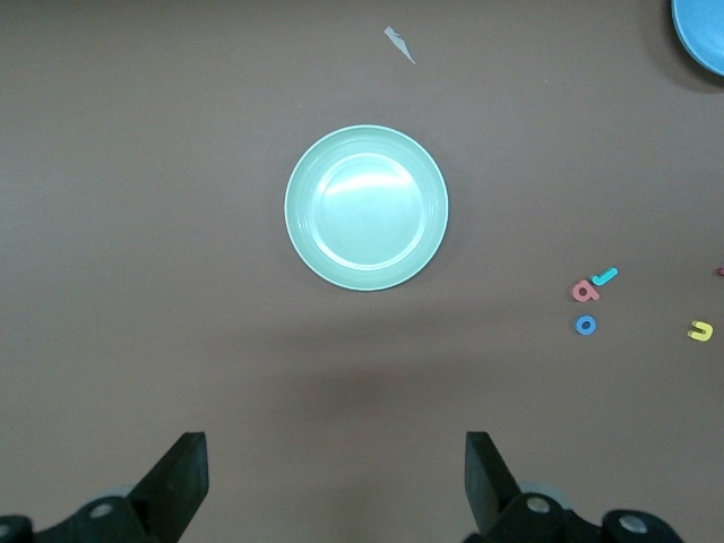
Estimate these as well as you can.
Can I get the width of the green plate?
around 19.5 centimeters
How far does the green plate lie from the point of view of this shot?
around 54.6 centimeters
